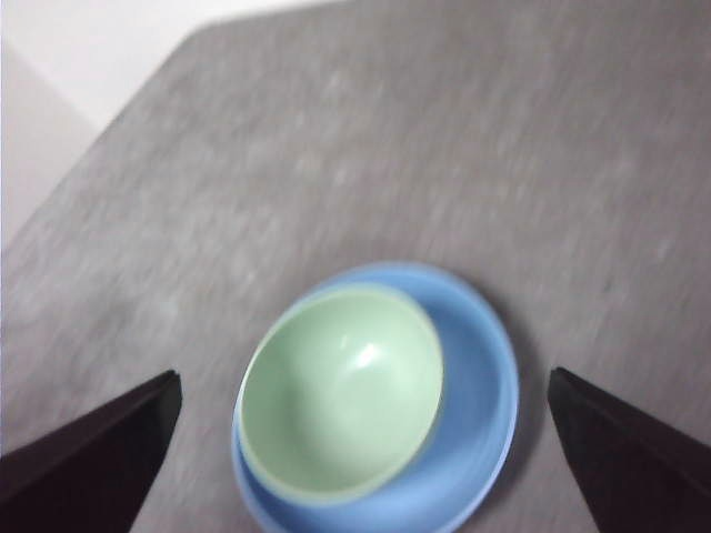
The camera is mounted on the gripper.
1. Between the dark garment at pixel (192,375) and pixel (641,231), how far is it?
dark garment not visible
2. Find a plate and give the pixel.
(479,378)
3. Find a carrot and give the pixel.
no carrot in this image
